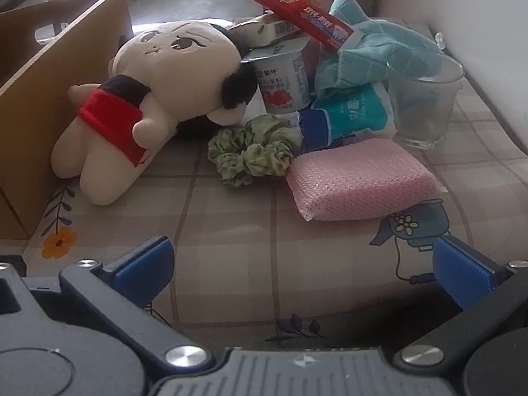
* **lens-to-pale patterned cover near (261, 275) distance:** 26.4 centimeters
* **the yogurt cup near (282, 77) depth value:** 37.4 centimeters
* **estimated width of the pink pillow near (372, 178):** 10.0 centimeters
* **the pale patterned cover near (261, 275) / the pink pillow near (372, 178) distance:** 10.4 centimeters
